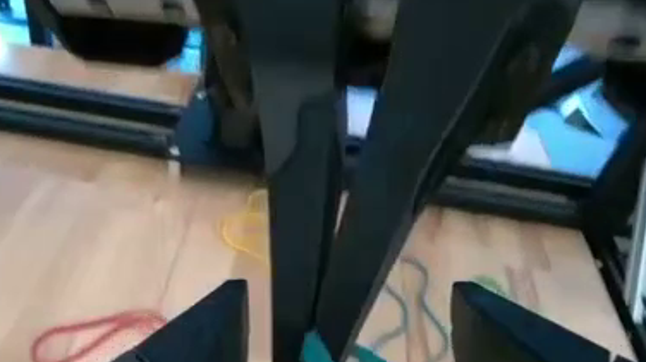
camera range to the spot at pixel (487, 253): 51.4 centimetres
depth reading for the spot at pixel (578, 170): 61.1 centimetres
sensor-to-spot at pixel (2, 48) distance: 63.7 centimetres
the spot at pixel (605, 170) depth: 54.5 centimetres
farther from viewpoint the spot at pixel (461, 2) vs the spot at pixel (609, 26): the spot at pixel (609, 26)
depth to the spot at pixel (421, 95): 10.5 centimetres
